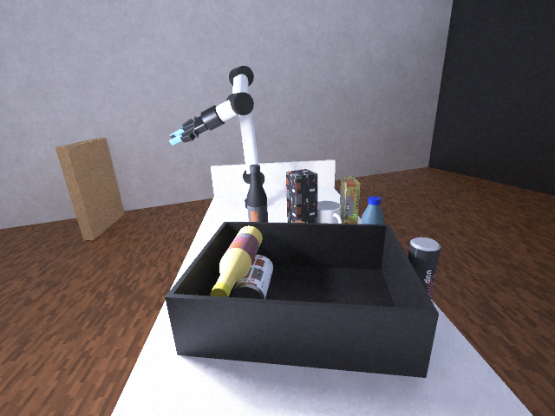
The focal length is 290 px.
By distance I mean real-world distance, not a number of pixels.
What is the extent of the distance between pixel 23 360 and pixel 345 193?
160.2 cm

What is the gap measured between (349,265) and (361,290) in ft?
0.298

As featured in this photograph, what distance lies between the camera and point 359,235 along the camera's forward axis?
0.677 metres

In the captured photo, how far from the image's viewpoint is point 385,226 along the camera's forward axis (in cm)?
66.0

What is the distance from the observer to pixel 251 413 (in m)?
0.391

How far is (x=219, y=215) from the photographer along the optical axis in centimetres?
109.0

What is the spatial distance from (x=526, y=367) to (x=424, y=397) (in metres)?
1.182

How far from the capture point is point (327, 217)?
863 mm

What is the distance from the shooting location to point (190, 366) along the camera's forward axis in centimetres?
46.6

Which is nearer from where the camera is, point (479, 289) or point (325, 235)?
point (325, 235)

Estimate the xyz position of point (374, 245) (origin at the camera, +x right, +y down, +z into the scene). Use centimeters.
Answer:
(23.1, 9.0, 68.1)

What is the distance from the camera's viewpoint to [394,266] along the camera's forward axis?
586 mm

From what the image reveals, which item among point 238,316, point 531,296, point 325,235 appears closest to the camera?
point 238,316

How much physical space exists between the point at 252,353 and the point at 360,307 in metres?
0.192

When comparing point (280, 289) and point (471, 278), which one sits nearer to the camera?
point (280, 289)

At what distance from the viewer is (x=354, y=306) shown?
1.344ft

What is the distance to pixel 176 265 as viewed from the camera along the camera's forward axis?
201.3 centimetres

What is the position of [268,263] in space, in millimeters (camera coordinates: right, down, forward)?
(-21, 125, 647)

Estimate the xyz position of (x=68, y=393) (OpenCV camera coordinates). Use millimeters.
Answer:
(-833, 740, 1136)

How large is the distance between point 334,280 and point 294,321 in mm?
262

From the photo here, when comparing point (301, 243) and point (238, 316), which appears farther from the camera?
point (301, 243)

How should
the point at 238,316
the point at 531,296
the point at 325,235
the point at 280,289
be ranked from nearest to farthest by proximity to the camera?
the point at 238,316
the point at 280,289
the point at 325,235
the point at 531,296

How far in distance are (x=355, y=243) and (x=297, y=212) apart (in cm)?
20.6
